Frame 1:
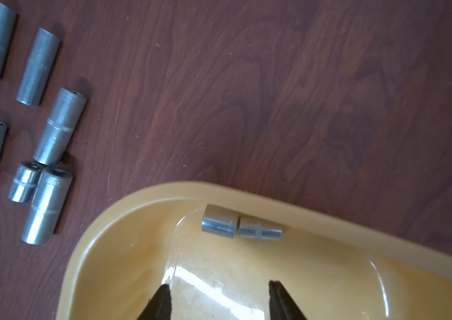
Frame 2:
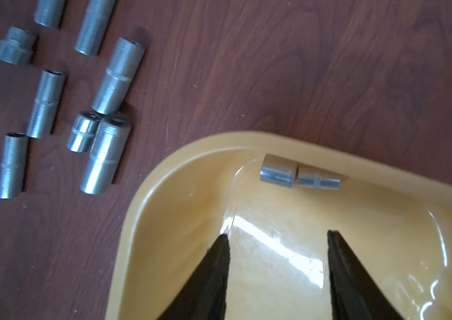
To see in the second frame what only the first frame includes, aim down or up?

Up.

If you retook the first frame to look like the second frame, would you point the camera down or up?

Down.

